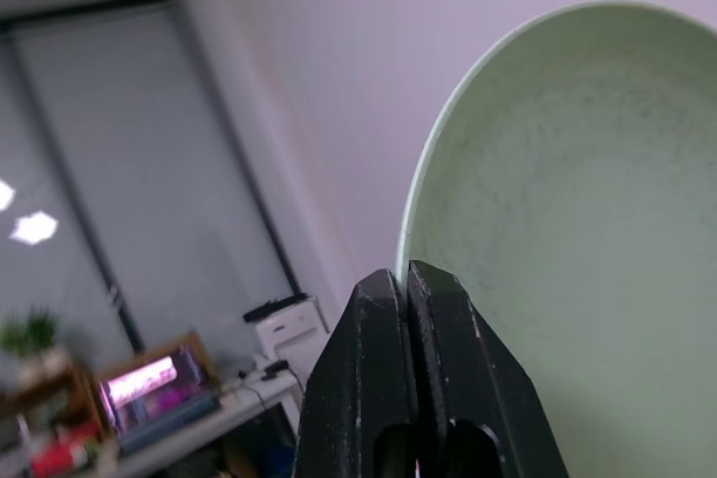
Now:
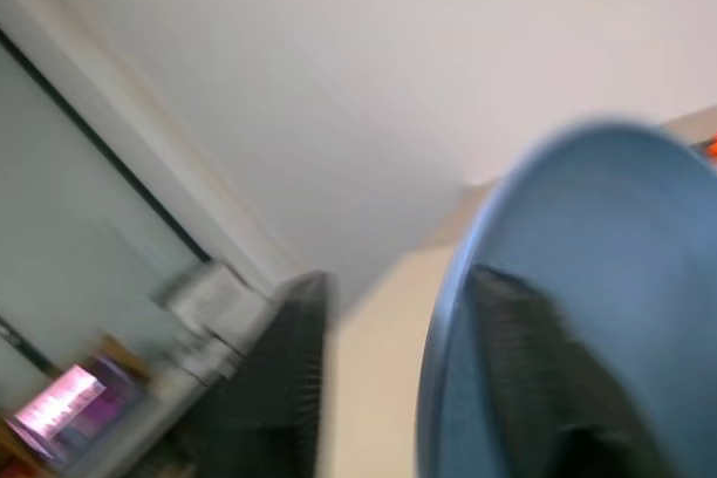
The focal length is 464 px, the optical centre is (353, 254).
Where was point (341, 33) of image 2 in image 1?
hidden
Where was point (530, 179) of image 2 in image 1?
moved
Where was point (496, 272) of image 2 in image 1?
on the gripper
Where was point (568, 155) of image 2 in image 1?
moved
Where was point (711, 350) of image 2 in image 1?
out of view
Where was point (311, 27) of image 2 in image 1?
hidden
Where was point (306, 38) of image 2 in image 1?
hidden
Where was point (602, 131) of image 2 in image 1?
moved
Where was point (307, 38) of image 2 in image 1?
hidden
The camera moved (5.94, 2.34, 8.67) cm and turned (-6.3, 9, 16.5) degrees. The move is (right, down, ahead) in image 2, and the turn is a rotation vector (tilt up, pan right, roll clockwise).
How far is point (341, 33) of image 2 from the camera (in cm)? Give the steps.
Match in image 1: hidden, so can't triangulate
Estimated depth ≈ 80.9 cm
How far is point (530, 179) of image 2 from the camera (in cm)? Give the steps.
Match in image 1: it moved, so can't triangulate
Estimated depth ≈ 12.3 cm
